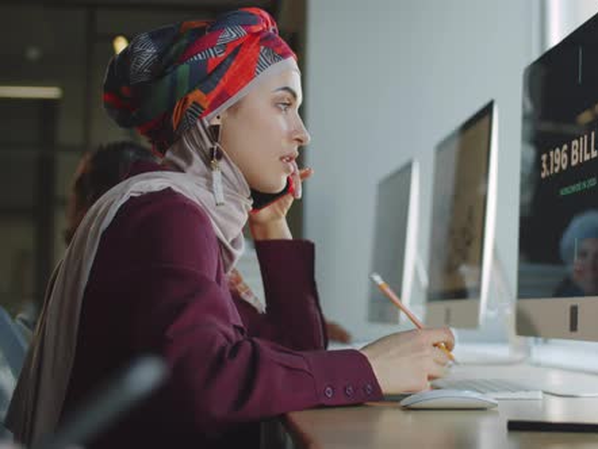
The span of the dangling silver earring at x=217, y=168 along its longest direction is 0.10 m.
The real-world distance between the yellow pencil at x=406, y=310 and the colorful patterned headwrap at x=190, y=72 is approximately 0.45 m.
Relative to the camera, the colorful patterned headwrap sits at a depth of 1.73 m.
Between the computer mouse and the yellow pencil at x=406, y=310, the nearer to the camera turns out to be the computer mouse.
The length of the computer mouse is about 0.11 m.
